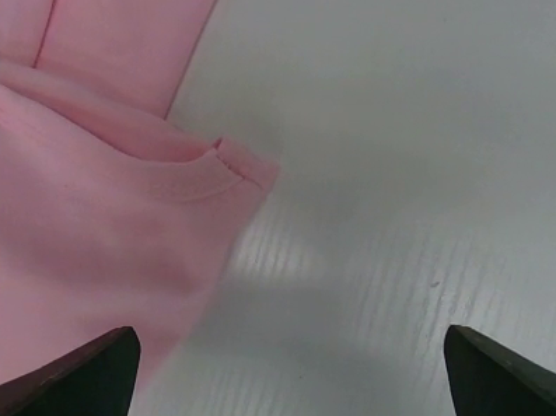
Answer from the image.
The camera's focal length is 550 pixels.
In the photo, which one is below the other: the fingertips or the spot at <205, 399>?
The spot at <205, 399> appears below the fingertips in the photo.
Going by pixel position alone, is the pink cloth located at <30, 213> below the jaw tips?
No.
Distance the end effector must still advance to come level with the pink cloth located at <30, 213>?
5.1 centimetres ahead.
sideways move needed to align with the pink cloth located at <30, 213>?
8.8 centimetres left to line up with the pink cloth located at <30, 213>.
